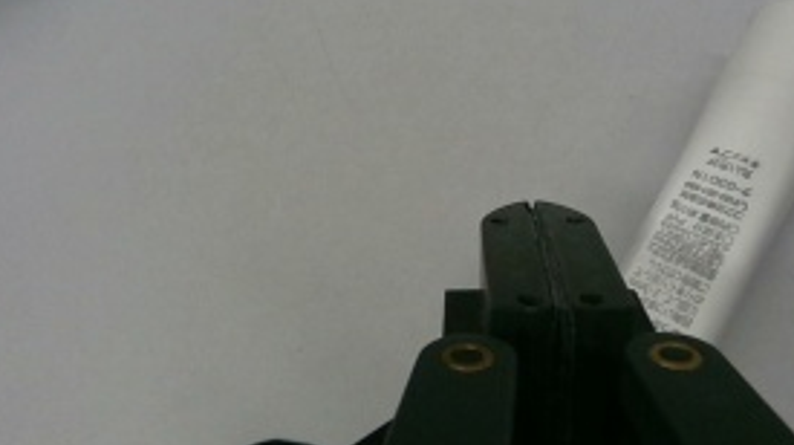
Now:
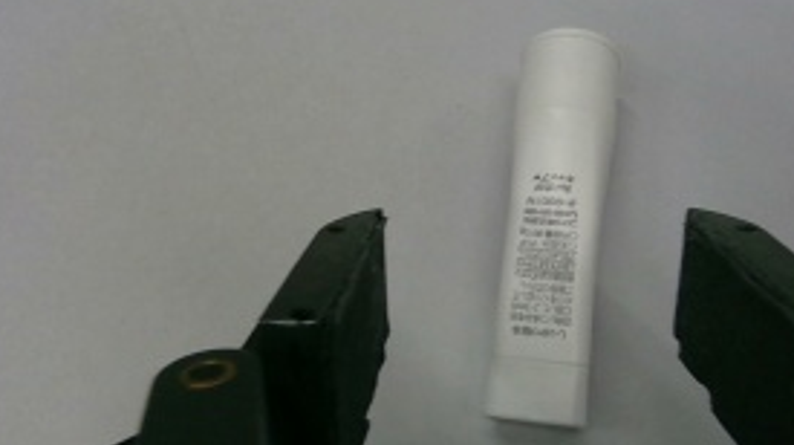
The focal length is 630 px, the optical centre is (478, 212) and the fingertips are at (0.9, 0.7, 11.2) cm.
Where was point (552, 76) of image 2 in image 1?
[773, 44]
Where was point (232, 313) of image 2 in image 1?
[371, 330]
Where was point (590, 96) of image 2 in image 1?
out of view
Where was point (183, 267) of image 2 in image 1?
[318, 278]
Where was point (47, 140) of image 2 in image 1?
[181, 148]
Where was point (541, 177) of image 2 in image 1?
[719, 152]
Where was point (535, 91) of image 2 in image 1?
[746, 60]
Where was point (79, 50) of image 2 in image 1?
[215, 58]
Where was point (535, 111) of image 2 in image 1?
[738, 83]
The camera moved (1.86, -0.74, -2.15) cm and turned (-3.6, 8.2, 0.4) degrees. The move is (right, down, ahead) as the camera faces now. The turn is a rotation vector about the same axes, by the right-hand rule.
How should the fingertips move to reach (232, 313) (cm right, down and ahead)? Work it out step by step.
Match in image 1: (371, 330)
Lens distortion: small
Corrected for the turn = (371, 330) rotated by (3.6, -8.2, -0.4) degrees = (278, 294)
Shift in x = 278 − 232 = 46 px
Pixels from centre = 278 − 478 = -200 px
Depth = (focal length × move right − pixels from centre × move ahead) / shift = (630 × 1.86 − (-200) × (-2.15)) / 46 = (1171.8 − 430) / 46 = 741.8 / 46 = 16.1 cm
Right of the camera = (x − centre x) × depth / focal length = (232 − 478) × 16.1 / 630 = -6.3 cm
Down from the camera = (y − centre y) × depth / focal length = (313 − 212) × 16.1 / 630 = 2.6 cm
From the fingertips = (right, down, depth) − fingertips = (-6.3, 2.6, 16.1) − (0.9, 0.7, 11.2) = (-7.2, 1.9, 4.9) cm
Would the fingertips close on that exact spot? no
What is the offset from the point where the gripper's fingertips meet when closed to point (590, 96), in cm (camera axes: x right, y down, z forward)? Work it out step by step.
Match in image 1: out of view, so can't triangulate
Estimated depth ≈ 14.1 cm
Right of the camera = (x − centre x) × depth / focal length = (590 − 478) × 14.1 / 630 = 2.5 cm
Down from the camera = (y − centre y) × depth / focal length = (96 − 212) × 14.1 / 630 = -2.6 cm
From the fingertips = (right, down, depth) − fingertips = (2.5, -2.6, 14.1) − (0.9, 0.7, 11.2) = (1.6, -3.3, 2.9) cm
Would the fingertips close on that exact spot? no
